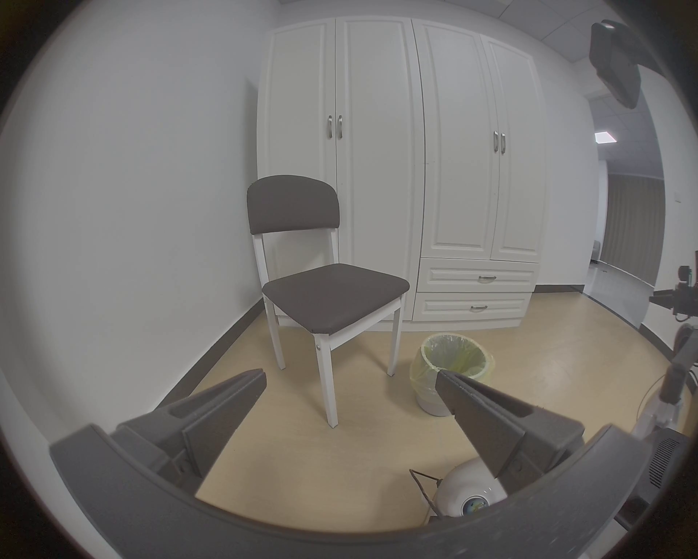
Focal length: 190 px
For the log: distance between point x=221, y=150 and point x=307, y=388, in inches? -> 48.5 inches
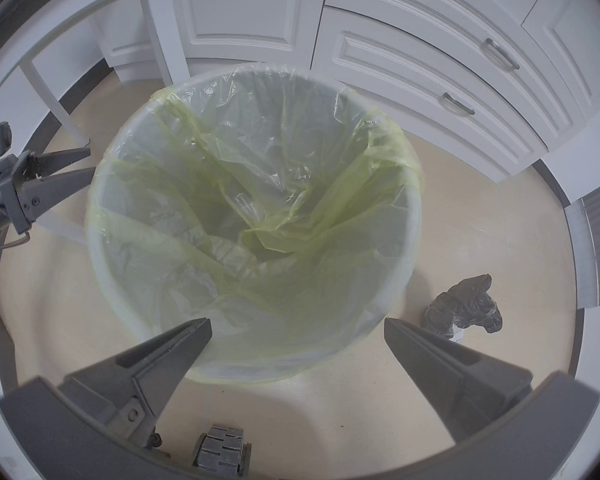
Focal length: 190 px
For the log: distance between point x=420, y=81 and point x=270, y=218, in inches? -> 19.6 inches
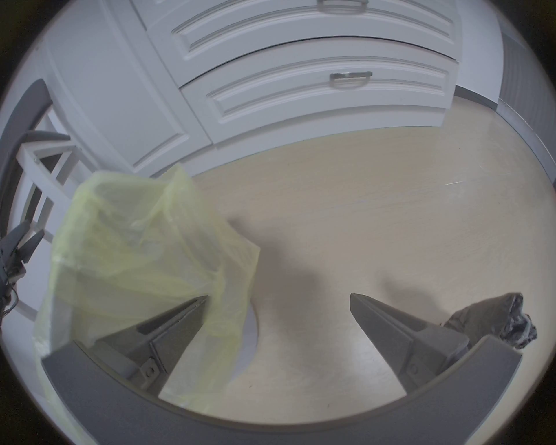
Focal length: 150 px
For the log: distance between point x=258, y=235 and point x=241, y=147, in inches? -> 11.5 inches
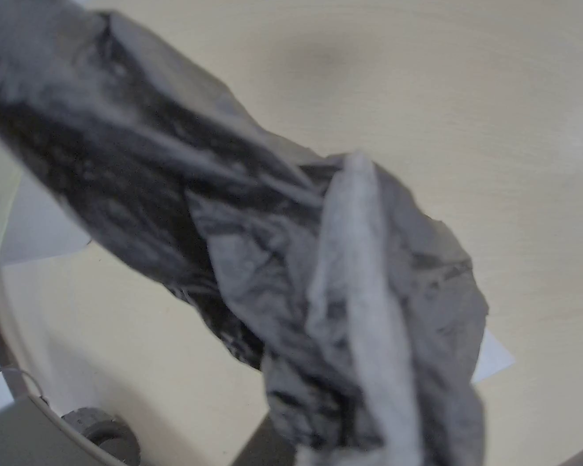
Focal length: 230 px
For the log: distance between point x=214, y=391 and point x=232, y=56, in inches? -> 12.9 inches
